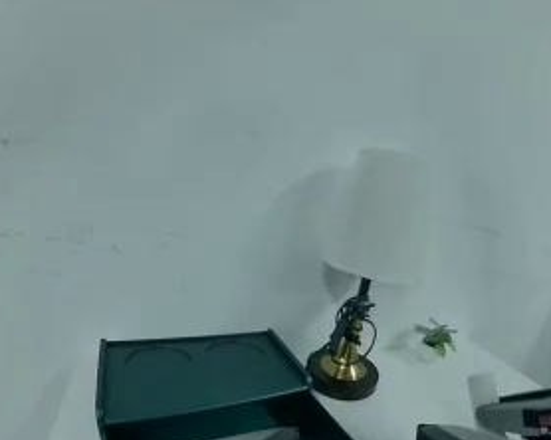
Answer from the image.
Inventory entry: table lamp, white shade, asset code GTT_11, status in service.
How far into the scene is the point at (375, 236), counting from the camera, in inches?
15.2

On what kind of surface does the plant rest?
A white surface.

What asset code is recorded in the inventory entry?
The recorded asset code is GTT_11.

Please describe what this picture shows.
The picture shows a table lamp with a white shade, a dark green box-like object and a small green plant in front of a pale wall.

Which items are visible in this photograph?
A lamp, a dark green box-like object and a small plant.

